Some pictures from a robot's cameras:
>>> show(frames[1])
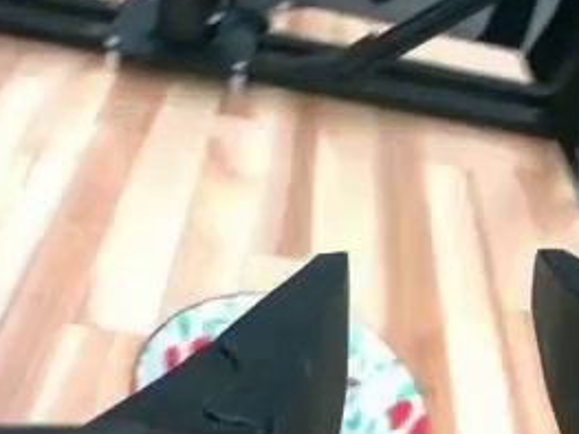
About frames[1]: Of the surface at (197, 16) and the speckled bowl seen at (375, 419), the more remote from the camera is the surface at (197, 16).
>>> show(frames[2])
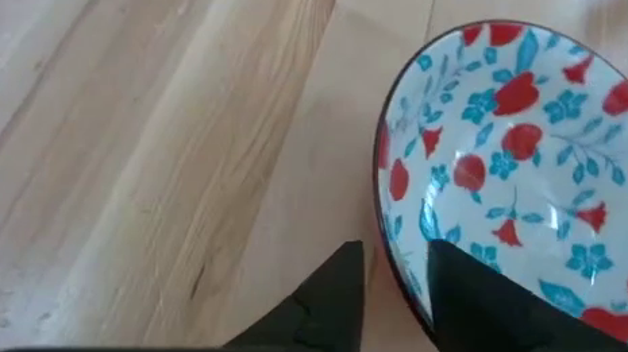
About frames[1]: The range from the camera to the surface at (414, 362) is 0.43 m.
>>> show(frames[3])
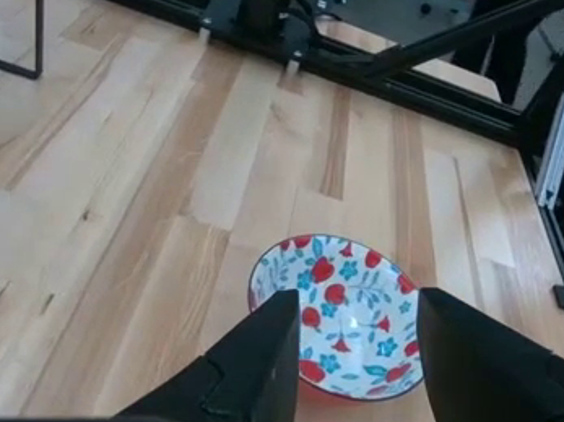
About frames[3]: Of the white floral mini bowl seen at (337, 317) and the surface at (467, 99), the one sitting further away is the surface at (467, 99).
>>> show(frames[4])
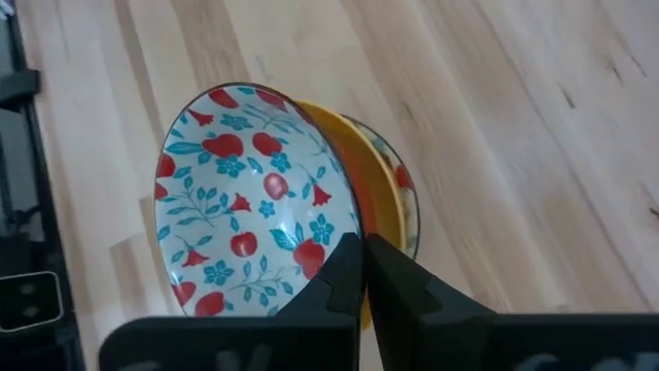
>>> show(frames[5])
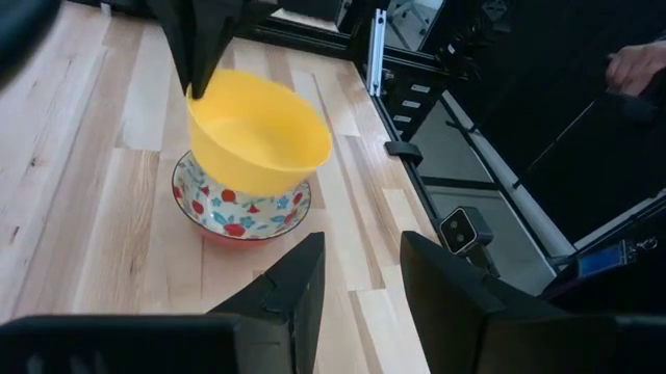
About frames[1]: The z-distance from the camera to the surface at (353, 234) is 0.51 m.
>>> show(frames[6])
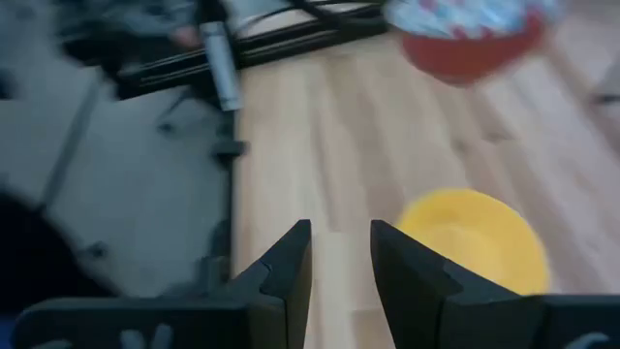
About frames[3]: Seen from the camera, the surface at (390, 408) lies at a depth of 0.34 m.
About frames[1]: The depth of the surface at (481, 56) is 0.76 m.
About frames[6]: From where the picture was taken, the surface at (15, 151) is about 2.04 m away.
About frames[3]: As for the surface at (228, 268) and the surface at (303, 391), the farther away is the surface at (228, 268).
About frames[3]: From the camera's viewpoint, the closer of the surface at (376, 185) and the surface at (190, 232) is the surface at (190, 232).
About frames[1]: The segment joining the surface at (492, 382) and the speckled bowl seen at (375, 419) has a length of 0.14 m.
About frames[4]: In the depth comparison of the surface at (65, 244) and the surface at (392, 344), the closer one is the surface at (392, 344).
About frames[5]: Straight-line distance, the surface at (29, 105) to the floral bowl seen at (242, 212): 0.28 m.
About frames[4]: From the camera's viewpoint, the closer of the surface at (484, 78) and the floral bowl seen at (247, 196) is the floral bowl seen at (247, 196).
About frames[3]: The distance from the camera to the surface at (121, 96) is 0.49 m.
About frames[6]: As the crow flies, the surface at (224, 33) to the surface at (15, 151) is 2.32 m.
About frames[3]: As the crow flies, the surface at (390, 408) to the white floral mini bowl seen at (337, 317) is 0.07 m.
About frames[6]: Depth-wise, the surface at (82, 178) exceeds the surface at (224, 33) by 1.19 m.
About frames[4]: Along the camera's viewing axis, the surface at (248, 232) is 0.18 m out.
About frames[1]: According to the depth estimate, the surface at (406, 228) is 0.53 m from the camera.
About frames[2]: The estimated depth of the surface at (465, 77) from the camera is 0.15 m.
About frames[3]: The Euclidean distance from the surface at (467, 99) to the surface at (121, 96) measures 0.44 m.
